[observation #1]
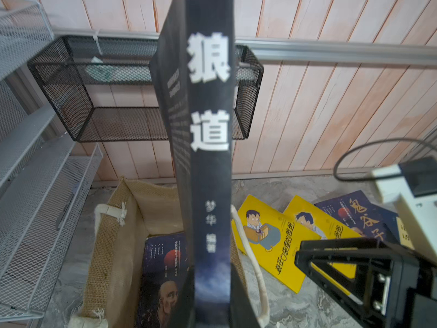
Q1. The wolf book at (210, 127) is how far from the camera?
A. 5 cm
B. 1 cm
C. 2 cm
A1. A

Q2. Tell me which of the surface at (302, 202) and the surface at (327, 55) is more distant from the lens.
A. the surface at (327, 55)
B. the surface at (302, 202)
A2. B

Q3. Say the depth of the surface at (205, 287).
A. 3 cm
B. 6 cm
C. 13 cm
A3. B

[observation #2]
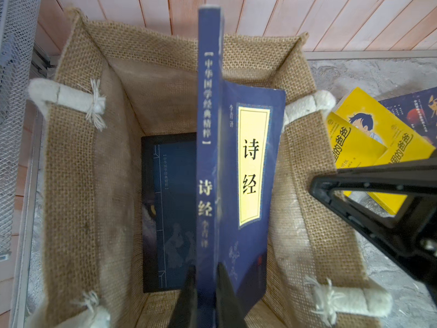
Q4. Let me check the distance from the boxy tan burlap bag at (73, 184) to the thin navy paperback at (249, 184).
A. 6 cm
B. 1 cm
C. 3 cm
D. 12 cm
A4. D

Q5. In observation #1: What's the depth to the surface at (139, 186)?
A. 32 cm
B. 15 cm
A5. A

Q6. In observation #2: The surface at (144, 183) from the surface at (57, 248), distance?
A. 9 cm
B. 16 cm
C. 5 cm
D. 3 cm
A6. B

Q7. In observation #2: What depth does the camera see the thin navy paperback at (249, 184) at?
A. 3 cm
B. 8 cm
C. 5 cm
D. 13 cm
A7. D

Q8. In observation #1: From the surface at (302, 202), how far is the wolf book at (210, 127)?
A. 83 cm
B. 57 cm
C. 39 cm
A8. B

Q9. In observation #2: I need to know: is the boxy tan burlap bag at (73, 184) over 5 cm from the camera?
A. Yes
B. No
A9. A

